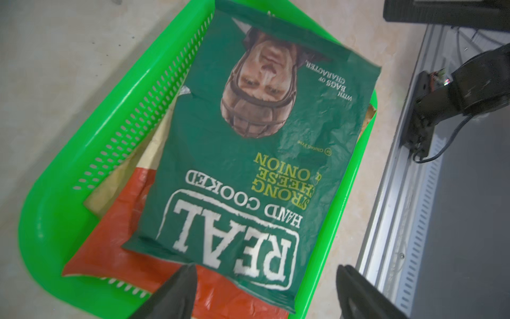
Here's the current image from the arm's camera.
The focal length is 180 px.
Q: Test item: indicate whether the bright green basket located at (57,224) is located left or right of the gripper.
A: Left
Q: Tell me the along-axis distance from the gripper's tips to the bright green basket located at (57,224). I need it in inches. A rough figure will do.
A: 2 inches
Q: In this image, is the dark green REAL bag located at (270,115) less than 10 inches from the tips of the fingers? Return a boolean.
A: True
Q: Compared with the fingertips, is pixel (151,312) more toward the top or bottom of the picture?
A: Bottom
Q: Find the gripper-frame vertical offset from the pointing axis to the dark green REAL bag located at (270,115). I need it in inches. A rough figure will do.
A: 2 inches up
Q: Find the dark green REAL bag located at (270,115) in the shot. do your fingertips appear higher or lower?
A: Lower
